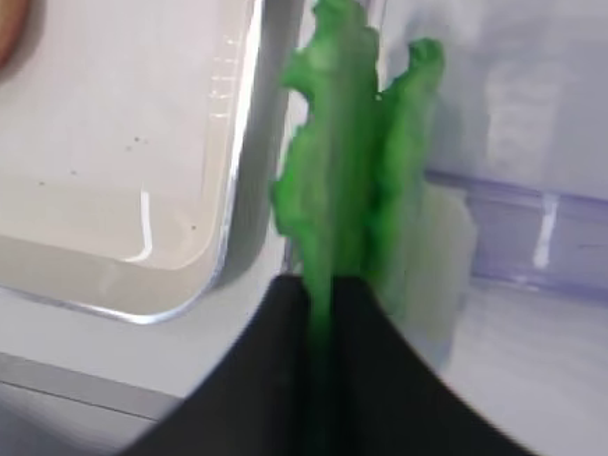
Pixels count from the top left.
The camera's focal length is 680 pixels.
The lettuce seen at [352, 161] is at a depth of 5.0 inches.
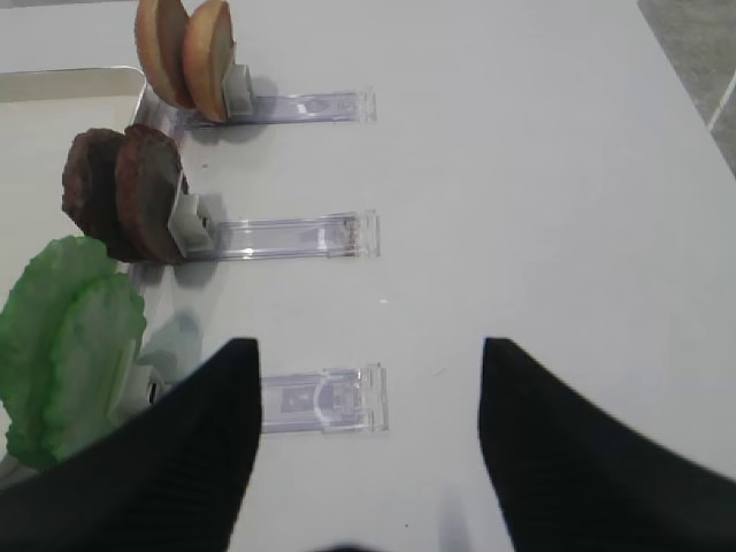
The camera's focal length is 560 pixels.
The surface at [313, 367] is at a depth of 13.8 inches.
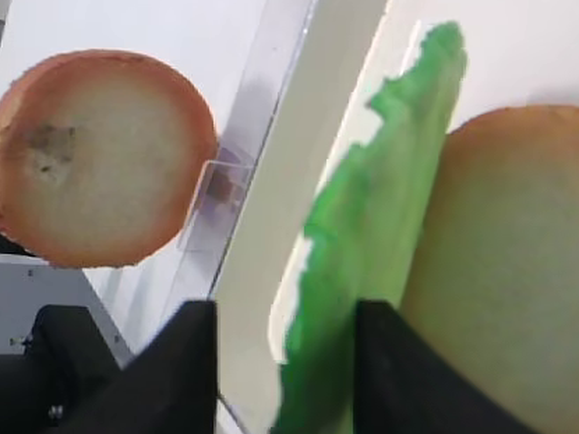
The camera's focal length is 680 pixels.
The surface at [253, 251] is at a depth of 10.2 inches.
